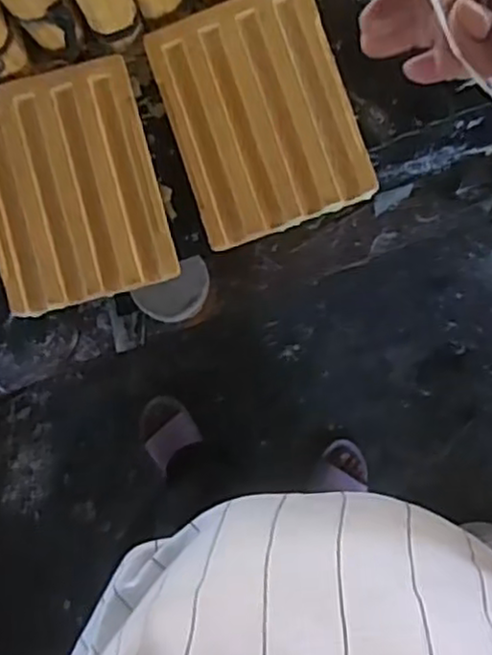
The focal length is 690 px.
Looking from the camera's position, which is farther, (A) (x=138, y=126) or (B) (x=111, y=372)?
(B) (x=111, y=372)

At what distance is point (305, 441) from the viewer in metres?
1.410

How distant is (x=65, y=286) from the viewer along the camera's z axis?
67.9 centimetres

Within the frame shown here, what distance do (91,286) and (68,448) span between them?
0.884 metres

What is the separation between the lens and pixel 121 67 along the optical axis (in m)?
0.695

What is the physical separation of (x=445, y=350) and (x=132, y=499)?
0.723 meters

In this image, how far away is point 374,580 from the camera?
0.959 feet

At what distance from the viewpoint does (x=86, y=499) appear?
4.792 ft

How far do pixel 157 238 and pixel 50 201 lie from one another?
0.109 meters

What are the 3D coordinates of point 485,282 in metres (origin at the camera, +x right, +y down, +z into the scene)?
(0.507, -0.094, 1.470)

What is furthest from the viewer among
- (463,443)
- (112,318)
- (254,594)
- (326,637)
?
(463,443)

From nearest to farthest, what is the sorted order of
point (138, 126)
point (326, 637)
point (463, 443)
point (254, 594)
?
point (326, 637) → point (254, 594) → point (138, 126) → point (463, 443)

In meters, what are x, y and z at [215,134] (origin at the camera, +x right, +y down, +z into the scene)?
(-0.029, -0.182, 0.688)

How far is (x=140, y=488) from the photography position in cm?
142.2

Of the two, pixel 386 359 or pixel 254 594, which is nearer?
pixel 254 594

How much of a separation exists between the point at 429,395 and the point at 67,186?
967mm

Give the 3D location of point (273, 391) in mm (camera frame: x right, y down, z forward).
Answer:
(58, 135, 1438)

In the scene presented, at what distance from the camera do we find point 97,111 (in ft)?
2.265

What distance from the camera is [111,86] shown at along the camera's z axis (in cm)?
69.3

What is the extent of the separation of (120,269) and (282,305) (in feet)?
2.570

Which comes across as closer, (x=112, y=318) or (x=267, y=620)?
(x=267, y=620)

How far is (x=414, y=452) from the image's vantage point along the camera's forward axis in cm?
142.7

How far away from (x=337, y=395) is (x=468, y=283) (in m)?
0.366
